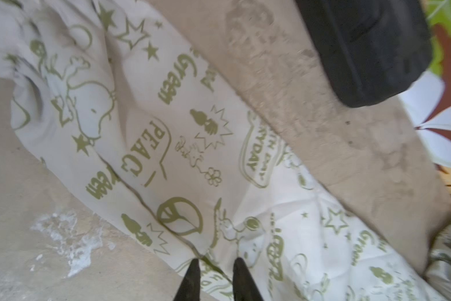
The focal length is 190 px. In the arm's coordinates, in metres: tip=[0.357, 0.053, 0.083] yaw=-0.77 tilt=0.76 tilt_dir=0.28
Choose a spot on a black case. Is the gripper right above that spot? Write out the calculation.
Black case: at (366, 27)
Going straight down, the gripper lands at: (193, 251)
Gap right in the picture ≈ 0.170 m
Gap up in the picture ≈ 0.193 m
Picture right, in the arm's axes = (cos(yaw), sin(yaw)) = (cos(-0.77), sin(-0.77)) = (0.718, -0.696)
Picture up, in the arm's axes = (-sin(yaw), cos(yaw)) = (0.696, 0.718)
Move = gap right × picture right + gap up × picture up = 0.170 × (0.718, -0.696) + 0.193 × (0.696, 0.718) = (0.256, 0.020) m
New position = tip + move = (0.357, 0.053) + (0.256, 0.020) = (0.613, 0.073) m
Length of the move = √(0.256² + 0.020²) = 0.257 m
Lined up (within 0.02 m)? 0.257 ≥ 0.02, so no
